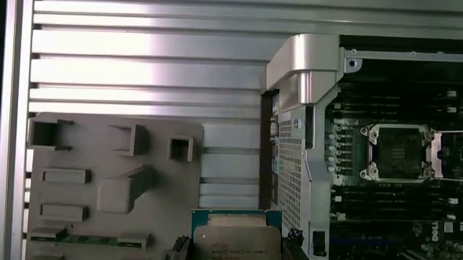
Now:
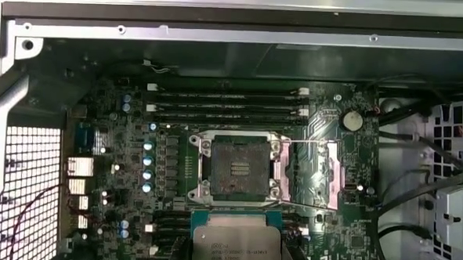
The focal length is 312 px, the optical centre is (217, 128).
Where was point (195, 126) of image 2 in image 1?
[363, 120]
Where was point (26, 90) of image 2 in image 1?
[336, 93]
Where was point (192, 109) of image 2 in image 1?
[362, 107]
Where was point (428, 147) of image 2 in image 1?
out of view
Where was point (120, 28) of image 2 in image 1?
[413, 53]
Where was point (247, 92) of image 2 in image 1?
[403, 94]
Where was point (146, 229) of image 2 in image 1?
[336, 200]
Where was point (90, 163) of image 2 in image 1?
hidden
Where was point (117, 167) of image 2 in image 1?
hidden
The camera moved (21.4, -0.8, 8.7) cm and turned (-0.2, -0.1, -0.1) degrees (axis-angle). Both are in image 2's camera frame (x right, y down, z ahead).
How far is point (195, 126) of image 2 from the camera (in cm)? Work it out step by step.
Same point in image 1: (363, 120)
Lens distortion: small
With the camera's turn undone = (363, 120) rotated by (0.2, 0.1, 0.1) degrees = (364, 119)
Shift in x = 364 - 195 = 169 px
Pixels from centre = 364 - 217 = 147 px
Depth = (focal length · move right - pixels from centre · move ahead) / shift = (312 · 21.4 - 147 · 8.7) / 169 = (6676.8 - 1278.9) / 169 = 5397.9 / 169 = 31.9 cm
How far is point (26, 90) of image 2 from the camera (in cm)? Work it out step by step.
Same point in image 1: (336, 93)
Lens distortion: small
With the camera's turn undone = (336, 93) rotated by (0.2, 0.1, 0.1) degrees = (337, 92)
Shift in x = 337 - 26 = 311 px
Pixels from centre = 337 - 217 = 120 px
Depth = (focal length · move right - pixels from centre · move ahead) / shift = (312 · 21.4 - 120 · 8.7) / 311 = (6676.8 - 1044) / 311 = 5632.8 / 311 = 18.1 cm
